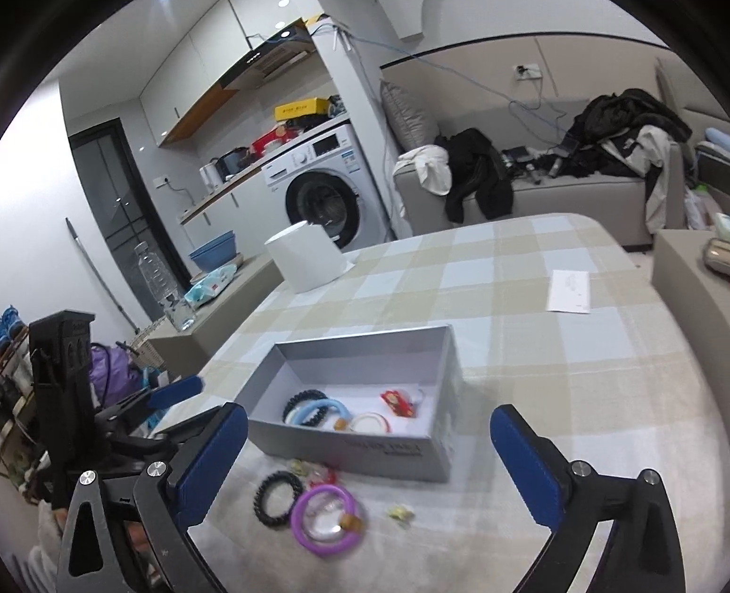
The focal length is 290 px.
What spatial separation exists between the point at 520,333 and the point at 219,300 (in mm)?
617

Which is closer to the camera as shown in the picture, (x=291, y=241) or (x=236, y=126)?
(x=291, y=241)

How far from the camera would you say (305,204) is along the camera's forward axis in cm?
157.7

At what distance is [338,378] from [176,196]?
2626mm

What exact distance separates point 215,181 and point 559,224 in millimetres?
2099

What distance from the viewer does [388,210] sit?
1.48m

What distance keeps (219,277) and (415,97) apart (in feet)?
4.22

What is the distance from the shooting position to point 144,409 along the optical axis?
183 millimetres

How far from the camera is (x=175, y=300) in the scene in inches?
21.00

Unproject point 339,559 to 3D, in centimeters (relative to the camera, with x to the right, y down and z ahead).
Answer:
(-1.8, 17.4, 13.4)

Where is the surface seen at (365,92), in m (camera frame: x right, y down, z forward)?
(-0.004, -0.992, 1.155)

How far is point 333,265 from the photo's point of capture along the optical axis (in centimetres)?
56.6

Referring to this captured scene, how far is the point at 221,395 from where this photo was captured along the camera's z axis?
361 millimetres

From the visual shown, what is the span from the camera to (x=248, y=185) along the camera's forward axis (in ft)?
5.62

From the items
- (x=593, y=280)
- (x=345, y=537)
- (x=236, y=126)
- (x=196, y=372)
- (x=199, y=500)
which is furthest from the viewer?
(x=236, y=126)

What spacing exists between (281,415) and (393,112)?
144.9 centimetres

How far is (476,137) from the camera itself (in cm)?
116.1

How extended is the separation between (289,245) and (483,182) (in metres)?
0.93

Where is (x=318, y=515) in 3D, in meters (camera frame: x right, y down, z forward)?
(-0.036, 0.162, 0.169)

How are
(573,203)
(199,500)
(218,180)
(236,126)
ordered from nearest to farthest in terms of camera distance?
1. (199,500)
2. (573,203)
3. (218,180)
4. (236,126)

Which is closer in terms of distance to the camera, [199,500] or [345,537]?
[199,500]

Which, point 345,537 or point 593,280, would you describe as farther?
point 593,280

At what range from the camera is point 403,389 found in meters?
0.25
